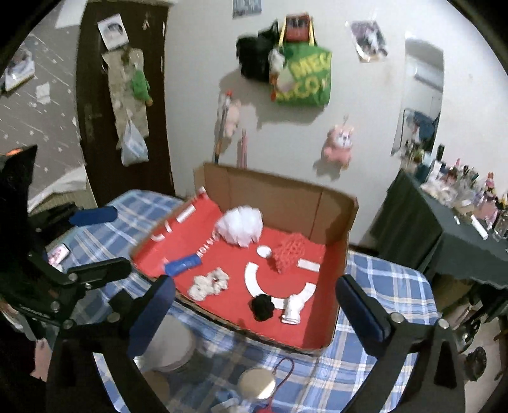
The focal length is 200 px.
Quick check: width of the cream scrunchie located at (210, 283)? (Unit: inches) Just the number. 1.4
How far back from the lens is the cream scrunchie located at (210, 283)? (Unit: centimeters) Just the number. 31.1
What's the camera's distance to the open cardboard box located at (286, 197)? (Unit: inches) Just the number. 16.0
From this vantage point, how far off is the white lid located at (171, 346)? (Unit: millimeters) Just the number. 137
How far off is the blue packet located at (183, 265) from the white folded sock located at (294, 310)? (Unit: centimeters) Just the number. 21.7
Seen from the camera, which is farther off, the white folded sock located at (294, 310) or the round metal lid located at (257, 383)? white folded sock
